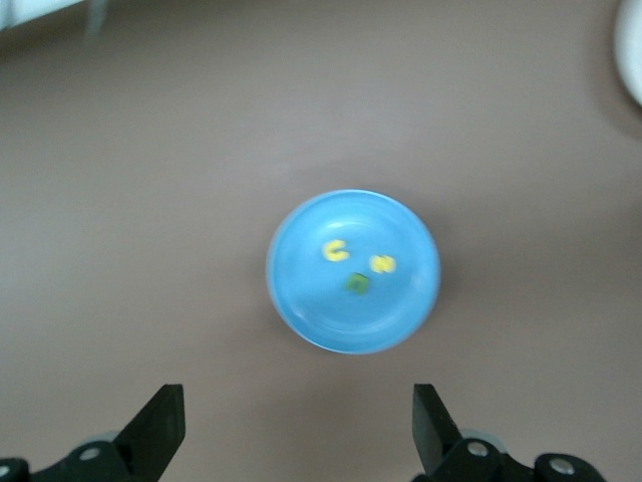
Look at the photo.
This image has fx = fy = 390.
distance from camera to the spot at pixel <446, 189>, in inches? 18.1 in
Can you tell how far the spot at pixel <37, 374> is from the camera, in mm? 524 mm
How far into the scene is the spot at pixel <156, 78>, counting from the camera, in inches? 17.9 in
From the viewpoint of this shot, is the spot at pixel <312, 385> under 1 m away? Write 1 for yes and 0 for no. 1
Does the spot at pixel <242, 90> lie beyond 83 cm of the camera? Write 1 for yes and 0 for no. 0
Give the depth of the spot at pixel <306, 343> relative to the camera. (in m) 0.499 m
